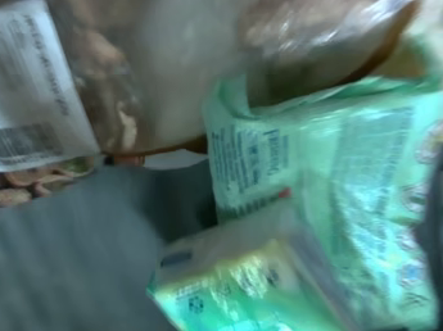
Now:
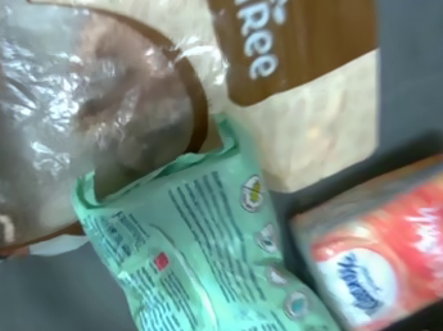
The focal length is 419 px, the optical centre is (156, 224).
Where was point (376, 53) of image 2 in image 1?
out of view
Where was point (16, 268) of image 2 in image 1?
[117, 178]
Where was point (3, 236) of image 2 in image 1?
[122, 141]
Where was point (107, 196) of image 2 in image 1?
[261, 109]
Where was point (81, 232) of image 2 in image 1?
[203, 149]
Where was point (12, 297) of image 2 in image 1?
[107, 208]
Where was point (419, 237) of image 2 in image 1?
out of view
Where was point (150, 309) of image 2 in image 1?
hidden
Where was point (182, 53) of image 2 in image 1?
out of view
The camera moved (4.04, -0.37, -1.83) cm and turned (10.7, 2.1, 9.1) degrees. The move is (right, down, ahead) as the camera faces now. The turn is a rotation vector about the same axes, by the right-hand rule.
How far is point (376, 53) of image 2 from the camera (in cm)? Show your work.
Match in image 1: out of view, so can't triangulate
Depth by eye ≈ 16.0 cm
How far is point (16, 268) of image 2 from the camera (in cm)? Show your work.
Match in image 1: (117, 178)
Lens distortion: small
Without the rotation = (117, 178) rotated by (-10.7, -2.1, -9.1) degrees = (101, 264)
Parallax in x = 101 − 16 = 85 px
Pixels from centre = 101 − 156 = -55 px
Depth = (focal length × move right − pixels from centre × move ahead) / parallax = (419 × 4.04 − (-55) × (-1.83)) / 85 = (1692.76 − 100.65) / 85 = 1592.11 / 85 = 18.7 cm
